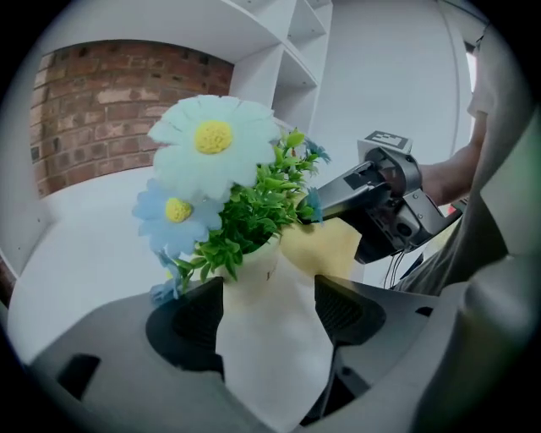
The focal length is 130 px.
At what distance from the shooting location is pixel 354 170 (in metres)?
0.118

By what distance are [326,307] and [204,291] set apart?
77 millimetres

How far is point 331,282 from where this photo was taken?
7.1 cm

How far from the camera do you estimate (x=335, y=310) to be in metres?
0.061

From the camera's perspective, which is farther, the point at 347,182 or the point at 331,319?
the point at 347,182

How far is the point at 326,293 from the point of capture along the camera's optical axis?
0.231ft

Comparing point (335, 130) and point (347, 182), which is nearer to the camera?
point (347, 182)

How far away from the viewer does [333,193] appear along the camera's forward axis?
0.119 meters

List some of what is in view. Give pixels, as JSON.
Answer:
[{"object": "yellow cloth", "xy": [325, 246]}]

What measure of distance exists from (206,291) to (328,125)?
0.658 meters

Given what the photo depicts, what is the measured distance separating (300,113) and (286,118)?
3.08 inches

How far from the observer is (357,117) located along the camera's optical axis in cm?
38.2

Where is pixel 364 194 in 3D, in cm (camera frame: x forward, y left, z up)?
(10.7, -9.0, 2.1)

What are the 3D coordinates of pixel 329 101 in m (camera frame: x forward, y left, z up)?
(0.421, -0.253, 0.499)

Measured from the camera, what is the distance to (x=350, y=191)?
0.360 feet

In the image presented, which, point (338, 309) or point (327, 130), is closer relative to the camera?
point (338, 309)

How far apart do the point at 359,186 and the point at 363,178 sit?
0.011m

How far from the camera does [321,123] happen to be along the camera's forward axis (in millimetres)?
476
